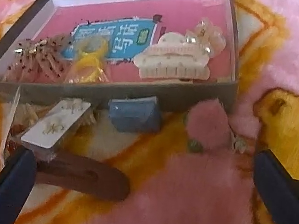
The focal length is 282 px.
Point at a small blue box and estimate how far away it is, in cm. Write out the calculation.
Location: (135, 116)
Endpoints: (108, 117), (161, 114)
Size in the image = sqrt((161 - 108)**2 + (117 - 114)**2) = 53 px
Physical size ~ 4.6 cm
Depth = focal length * physical size / size in the image = 282 * 4.6 / 53 = 24.5 cm
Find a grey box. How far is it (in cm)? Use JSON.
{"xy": [100, 91], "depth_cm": 25.7}
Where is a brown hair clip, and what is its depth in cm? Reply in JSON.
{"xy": [84, 178], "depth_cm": 20.7}
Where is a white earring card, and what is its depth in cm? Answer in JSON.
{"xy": [57, 125], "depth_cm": 23.2}
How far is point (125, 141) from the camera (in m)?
0.25
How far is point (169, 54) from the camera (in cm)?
28.7
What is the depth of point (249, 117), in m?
0.24
